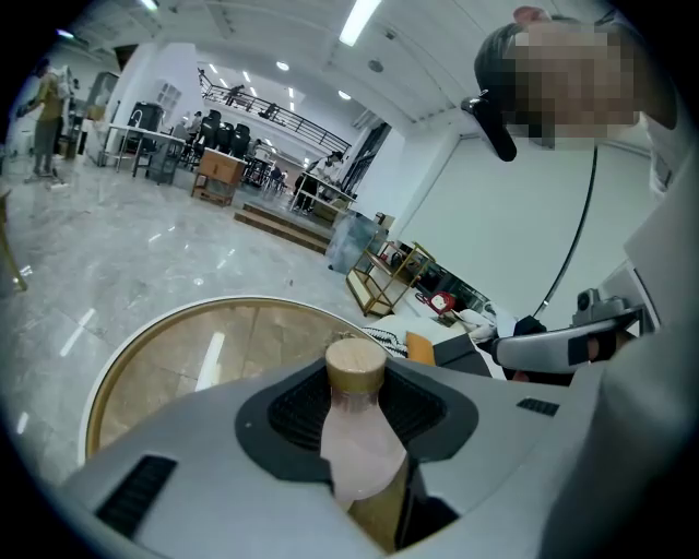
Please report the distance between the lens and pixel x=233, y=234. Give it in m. 1.50 m.
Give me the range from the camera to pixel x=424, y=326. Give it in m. 1.00 m.
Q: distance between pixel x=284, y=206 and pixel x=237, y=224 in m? 1.44 m.
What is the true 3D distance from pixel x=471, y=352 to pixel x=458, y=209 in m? 1.45 m.
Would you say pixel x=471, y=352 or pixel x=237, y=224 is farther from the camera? Pixel x=237, y=224.
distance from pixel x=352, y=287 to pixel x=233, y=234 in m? 1.41 m.
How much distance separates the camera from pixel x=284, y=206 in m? 2.99 m.
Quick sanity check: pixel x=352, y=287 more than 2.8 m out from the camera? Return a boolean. False
